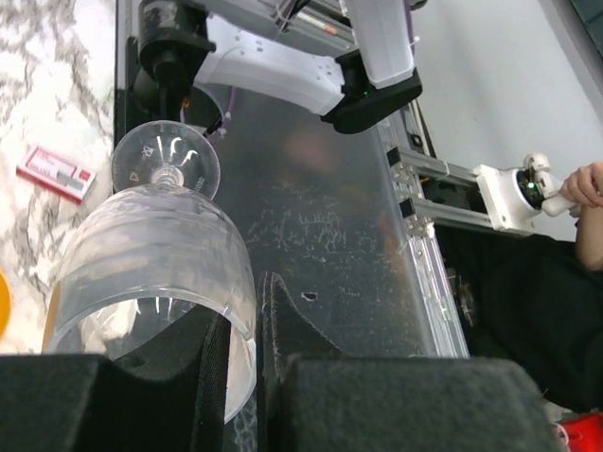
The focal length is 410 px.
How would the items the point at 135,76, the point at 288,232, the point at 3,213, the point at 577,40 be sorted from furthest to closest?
1. the point at 577,40
2. the point at 288,232
3. the point at 135,76
4. the point at 3,213

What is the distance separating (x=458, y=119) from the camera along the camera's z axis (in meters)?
2.366

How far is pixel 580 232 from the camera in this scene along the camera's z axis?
0.976 metres

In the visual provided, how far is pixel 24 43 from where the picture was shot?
452 millimetres

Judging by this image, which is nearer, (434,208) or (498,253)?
(434,208)

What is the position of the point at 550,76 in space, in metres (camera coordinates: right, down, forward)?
(1.174, -0.711, 2.044)

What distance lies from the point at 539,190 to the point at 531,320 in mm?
299

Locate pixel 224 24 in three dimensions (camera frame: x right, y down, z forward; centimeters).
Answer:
(-8.7, -22.8, 45.7)

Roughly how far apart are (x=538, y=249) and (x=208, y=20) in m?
0.942

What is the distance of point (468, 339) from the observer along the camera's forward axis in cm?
102.3

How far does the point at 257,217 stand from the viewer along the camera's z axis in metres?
0.562

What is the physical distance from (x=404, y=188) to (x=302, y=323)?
0.740 m

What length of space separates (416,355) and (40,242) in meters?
0.544

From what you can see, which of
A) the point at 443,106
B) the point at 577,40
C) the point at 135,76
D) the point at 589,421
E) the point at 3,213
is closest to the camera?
the point at 3,213

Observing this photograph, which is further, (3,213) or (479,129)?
(479,129)

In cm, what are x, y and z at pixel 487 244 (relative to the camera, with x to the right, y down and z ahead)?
(47.4, 4.8, 108.9)

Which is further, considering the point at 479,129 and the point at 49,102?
the point at 479,129

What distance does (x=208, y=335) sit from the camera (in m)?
0.087

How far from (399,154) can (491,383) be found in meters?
0.805

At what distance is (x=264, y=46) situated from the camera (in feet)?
1.585

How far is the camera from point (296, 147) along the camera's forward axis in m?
0.667

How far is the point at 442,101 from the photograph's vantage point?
2447 millimetres

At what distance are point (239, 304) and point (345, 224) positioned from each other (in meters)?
0.564
